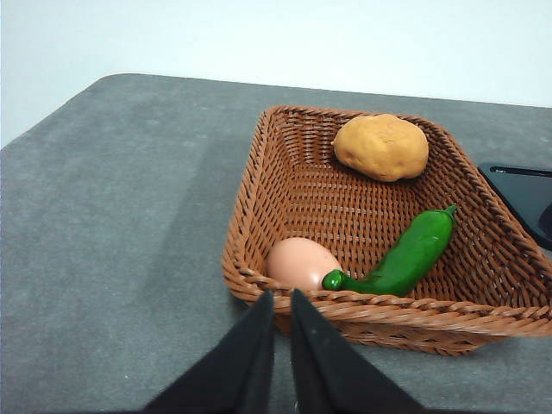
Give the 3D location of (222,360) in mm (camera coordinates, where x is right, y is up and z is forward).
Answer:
(-13, -32, 82)

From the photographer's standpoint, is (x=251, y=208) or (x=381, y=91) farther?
(x=381, y=91)

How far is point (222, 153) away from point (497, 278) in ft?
1.037

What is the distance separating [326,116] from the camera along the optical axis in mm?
433

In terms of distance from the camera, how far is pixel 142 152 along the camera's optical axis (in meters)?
0.448

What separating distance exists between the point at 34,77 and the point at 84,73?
0.088 metres

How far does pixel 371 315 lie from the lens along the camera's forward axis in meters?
0.198

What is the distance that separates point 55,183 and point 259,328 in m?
0.358

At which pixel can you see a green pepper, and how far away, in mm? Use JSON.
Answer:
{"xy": [405, 254], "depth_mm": 275}

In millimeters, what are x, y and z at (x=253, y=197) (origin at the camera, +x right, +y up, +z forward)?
(-21, 7, 275)

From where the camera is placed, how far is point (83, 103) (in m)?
0.559

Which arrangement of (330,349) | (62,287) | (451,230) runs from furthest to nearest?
(451,230) > (62,287) > (330,349)

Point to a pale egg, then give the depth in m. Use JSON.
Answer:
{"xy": [302, 261], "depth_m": 0.241}

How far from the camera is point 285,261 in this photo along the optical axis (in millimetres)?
243

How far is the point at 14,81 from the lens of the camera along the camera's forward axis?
698 millimetres

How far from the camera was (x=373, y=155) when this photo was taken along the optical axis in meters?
0.378

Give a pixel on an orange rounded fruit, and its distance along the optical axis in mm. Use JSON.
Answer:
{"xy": [381, 147], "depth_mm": 374}

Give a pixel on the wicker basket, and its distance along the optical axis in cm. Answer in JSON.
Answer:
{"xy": [260, 198], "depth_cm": 28.9}

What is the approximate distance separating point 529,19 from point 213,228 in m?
0.658

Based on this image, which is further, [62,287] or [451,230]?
[451,230]

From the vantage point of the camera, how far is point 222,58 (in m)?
0.685
